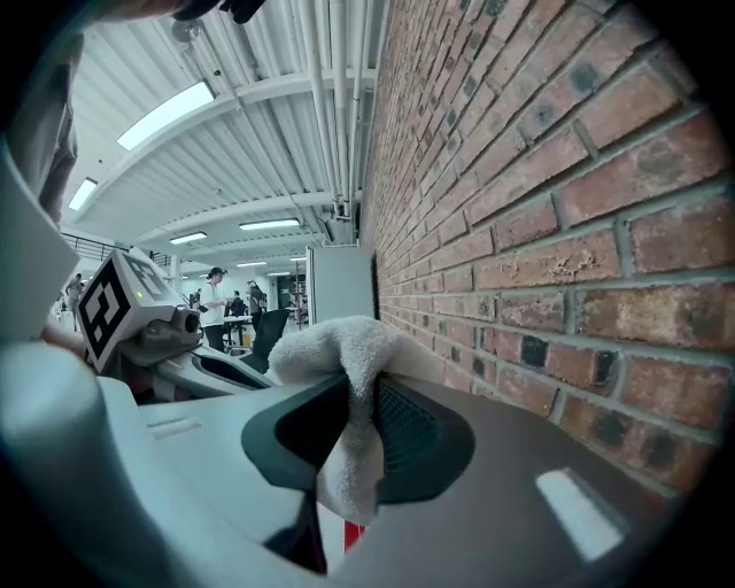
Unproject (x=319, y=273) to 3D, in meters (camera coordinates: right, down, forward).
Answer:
(-0.376, -0.123, 1.421)

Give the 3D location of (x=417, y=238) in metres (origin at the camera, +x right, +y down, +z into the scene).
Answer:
(0.182, -0.175, 0.576)

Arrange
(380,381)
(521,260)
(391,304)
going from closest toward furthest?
(380,381) < (521,260) < (391,304)

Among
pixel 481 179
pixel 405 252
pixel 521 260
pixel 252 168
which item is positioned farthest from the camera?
pixel 252 168

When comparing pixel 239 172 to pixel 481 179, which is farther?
pixel 239 172

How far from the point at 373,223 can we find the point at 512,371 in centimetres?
154.9

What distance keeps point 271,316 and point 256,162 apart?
2.00 metres

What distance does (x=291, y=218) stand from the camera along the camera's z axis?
287.7 cm

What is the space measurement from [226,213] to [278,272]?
69.29 inches

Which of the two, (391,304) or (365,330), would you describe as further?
(391,304)

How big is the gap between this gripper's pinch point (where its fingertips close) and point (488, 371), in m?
0.30

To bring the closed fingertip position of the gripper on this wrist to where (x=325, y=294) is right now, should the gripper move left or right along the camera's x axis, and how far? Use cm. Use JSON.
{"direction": "left", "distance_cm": 32.0}

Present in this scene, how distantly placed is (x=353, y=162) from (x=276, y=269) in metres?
3.10

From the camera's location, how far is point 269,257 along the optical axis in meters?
3.88

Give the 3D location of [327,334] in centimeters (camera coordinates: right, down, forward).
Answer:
(-2.3, 2.9, 10.4)

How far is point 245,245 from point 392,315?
4.33 m

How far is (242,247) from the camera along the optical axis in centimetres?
374.6

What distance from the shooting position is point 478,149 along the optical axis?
0.763ft

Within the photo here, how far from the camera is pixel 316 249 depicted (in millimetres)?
1427

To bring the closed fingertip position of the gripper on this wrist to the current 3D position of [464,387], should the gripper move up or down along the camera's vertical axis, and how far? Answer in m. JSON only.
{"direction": "down", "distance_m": 0.171}

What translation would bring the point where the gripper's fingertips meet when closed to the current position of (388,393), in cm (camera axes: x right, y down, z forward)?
(1.9, 0.1, -2.5)

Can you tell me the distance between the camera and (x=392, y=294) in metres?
1.02

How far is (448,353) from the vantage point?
1.339ft

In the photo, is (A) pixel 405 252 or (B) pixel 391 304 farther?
(B) pixel 391 304

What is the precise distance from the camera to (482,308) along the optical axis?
28.5 cm

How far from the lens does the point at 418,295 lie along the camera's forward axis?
608mm

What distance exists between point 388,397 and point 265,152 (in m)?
2.56
